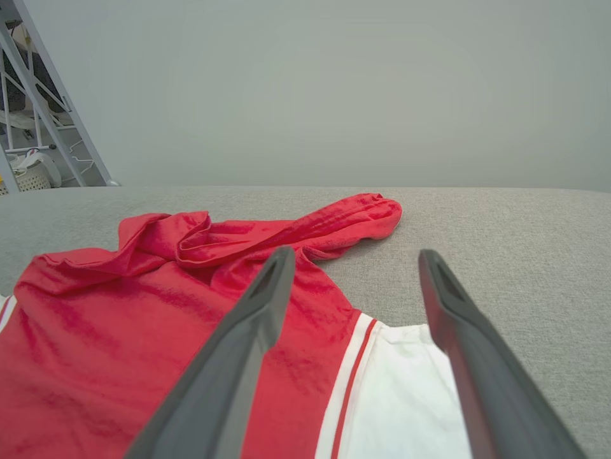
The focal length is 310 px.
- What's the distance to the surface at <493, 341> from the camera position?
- 7 cm
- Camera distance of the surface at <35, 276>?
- 28 cm
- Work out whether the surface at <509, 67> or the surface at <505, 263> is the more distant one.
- The surface at <509, 67>
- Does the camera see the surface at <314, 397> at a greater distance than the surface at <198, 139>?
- No
